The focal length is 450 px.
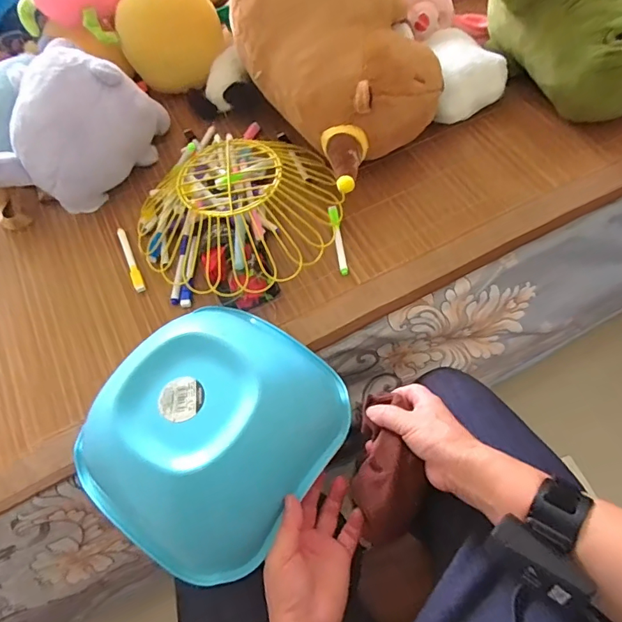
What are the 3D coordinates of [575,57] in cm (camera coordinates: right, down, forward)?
(36.4, -34.8, 62.1)

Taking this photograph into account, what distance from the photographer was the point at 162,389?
43.6cm

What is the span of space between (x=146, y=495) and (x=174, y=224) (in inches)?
13.60

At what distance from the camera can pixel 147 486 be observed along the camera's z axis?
0.42 m

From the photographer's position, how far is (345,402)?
49.9 cm

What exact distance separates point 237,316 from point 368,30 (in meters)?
0.40

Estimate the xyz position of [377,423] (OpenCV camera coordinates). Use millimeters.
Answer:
(69, 117, 461)

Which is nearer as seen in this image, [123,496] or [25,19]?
[123,496]

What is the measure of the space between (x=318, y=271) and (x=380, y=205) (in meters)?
0.14

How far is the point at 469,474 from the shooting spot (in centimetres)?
38.1

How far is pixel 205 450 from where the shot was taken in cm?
39.5

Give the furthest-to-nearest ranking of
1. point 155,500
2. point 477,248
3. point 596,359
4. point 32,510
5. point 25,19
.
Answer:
point 596,359 > point 25,19 > point 477,248 > point 32,510 > point 155,500

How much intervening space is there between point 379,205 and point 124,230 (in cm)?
36.4

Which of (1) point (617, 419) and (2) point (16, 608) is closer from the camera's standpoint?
(2) point (16, 608)

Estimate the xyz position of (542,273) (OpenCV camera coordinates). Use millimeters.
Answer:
(340, -55, 654)

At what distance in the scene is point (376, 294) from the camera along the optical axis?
0.57 meters

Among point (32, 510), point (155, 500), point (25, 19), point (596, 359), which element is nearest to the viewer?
point (155, 500)

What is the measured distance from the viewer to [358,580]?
482 millimetres

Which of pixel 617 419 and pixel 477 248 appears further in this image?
pixel 617 419

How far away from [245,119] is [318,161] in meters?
0.16

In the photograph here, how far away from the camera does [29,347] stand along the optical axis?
22.87 inches

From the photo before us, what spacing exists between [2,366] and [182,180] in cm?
32.7

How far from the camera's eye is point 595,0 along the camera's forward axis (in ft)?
2.02
